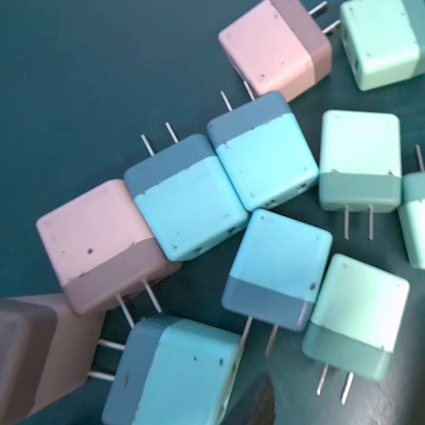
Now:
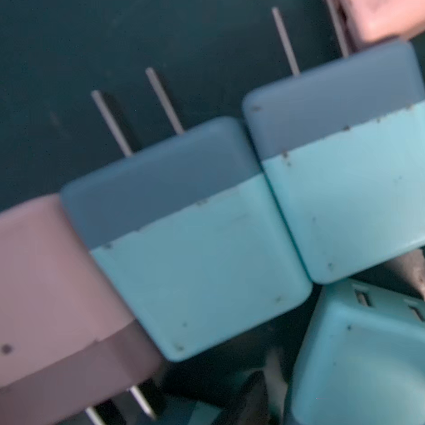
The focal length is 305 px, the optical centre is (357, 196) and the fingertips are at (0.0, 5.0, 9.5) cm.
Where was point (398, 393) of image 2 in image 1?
[292, 262]
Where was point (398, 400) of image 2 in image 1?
[293, 266]
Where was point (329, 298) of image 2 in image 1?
[254, 214]
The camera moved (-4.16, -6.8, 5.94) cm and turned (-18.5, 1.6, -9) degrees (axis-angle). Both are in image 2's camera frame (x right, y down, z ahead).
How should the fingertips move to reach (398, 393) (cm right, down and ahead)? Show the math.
Same point in image 1: (292, 262)
Lens distortion: small
Corrected for the turn = (292, 262) rotated by (18.5, -1.6, 9) degrees = (282, 151)
Shift in y = 151 - 393 = -242 px
Pixels from centre = 151 - 196 = -45 px
Depth = (focal length * move down - pixels from centre * move ahead) / shift = (305 * (-6.8) - (-45) * 5.94) / (-242) = (-2074 - (-267.3)) / (-242) = -1806.7 / (-242) = 7.5 cm
Right of the camera ~ 1.0 cm
Down from the camera ~ 4.5 cm
From the fingertips = (right, down, depth) - fingertips = (1.0, 4.5, 7.5) - (0.0, 5.0, 9.5) = (1.0, -0.5, -2.0) cm
Is that point where the fingertips would close? maybe
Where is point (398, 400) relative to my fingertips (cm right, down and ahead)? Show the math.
Same point in image 1: (293, 266)
Lens distortion: small
Corrected for the turn = (293, 266) rotated by (18.5, -1.6, 9) degrees = (283, 155)
Shift in y = 155 - 400 = -245 px
Pixels from centre = 155 - 196 = -41 px
Depth = (focal length * move down - pixels from centre * move ahead) / shift = (305 * (-6.8) - (-41) * 5.94) / (-245) = (-2074 - (-243.54)) / (-245) = -1830.46 / (-245) = 7.5 cm
Right of the camera ~ 1.0 cm
Down from the camera ~ 4.7 cm
From the fingertips = (right, down, depth) - fingertips = (1.0, 4.7, 7.5) - (0.0, 5.0, 9.5) = (1.0, -0.3, -2.0) cm
Is that point where the fingertips would close? maybe
